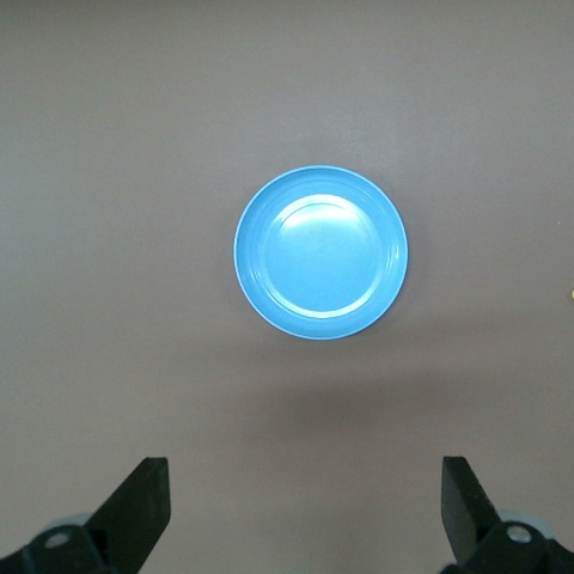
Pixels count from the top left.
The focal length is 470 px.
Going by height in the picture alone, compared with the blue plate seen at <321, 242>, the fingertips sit lower.
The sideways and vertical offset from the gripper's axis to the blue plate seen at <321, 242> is 0.8 centimetres left and 8.7 centimetres up.
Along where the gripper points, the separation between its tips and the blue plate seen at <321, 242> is 38.6 centimetres.
